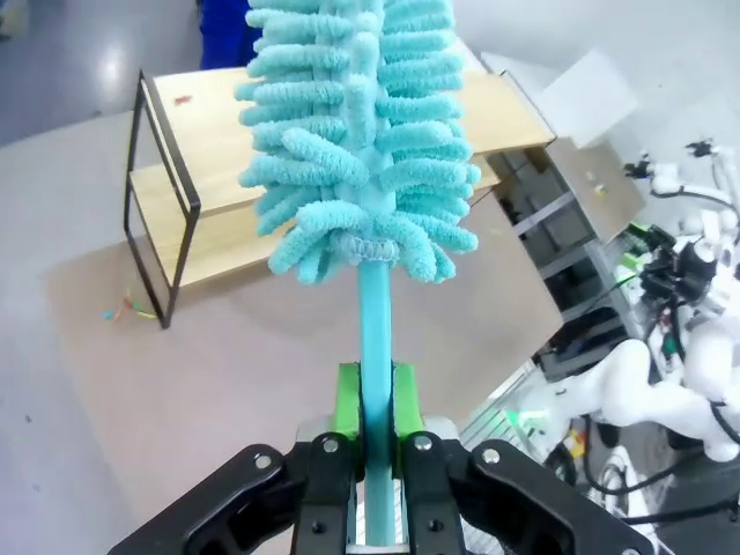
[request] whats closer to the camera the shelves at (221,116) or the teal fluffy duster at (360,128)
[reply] the teal fluffy duster
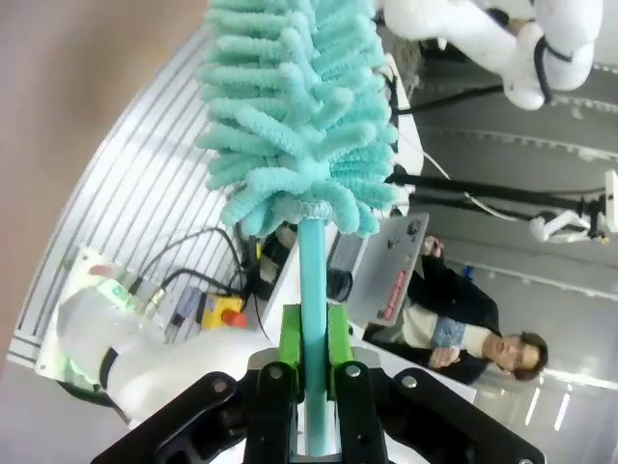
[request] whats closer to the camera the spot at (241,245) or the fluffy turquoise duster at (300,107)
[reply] the fluffy turquoise duster at (300,107)
